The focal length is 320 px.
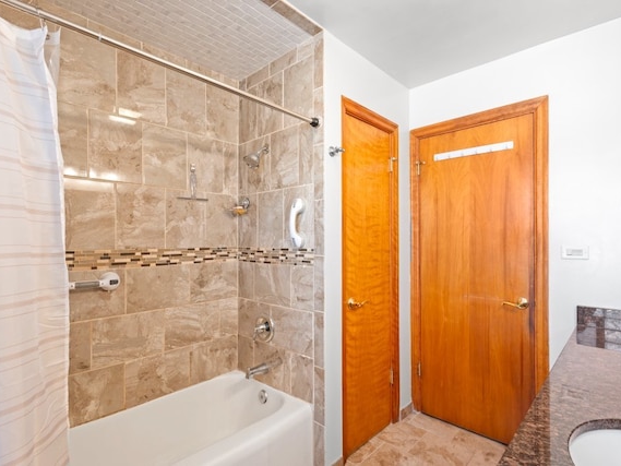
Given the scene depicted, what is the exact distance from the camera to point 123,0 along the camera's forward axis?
1.55m

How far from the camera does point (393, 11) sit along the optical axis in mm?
1632

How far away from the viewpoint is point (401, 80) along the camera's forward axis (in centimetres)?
234

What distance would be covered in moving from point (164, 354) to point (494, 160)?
2.40 m

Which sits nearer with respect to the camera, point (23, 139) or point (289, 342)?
point (23, 139)

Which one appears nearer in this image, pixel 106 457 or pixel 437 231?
pixel 106 457

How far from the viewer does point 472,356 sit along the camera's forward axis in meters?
2.13

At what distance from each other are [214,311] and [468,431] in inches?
76.0

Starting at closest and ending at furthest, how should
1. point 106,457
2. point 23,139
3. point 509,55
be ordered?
point 23,139
point 106,457
point 509,55

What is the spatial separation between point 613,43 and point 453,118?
86cm

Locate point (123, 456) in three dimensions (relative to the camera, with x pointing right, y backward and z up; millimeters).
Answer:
(-963, -1667, -1157)

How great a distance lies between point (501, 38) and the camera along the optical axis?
182 cm

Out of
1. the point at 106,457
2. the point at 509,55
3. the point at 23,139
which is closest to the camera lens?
the point at 23,139

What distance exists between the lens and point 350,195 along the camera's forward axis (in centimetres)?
196

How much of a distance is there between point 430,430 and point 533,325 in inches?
39.6

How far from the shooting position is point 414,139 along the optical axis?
2434mm

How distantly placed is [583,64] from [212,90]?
87.5 inches

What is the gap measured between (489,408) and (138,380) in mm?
2190

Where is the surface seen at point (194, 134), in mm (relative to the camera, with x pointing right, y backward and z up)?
(-744, -2068, 634)

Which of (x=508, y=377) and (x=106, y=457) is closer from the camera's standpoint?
(x=106, y=457)

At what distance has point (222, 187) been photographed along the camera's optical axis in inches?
86.8

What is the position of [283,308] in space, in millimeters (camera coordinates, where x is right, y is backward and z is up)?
(-164, -1945, -460)

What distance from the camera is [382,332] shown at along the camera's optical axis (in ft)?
7.17
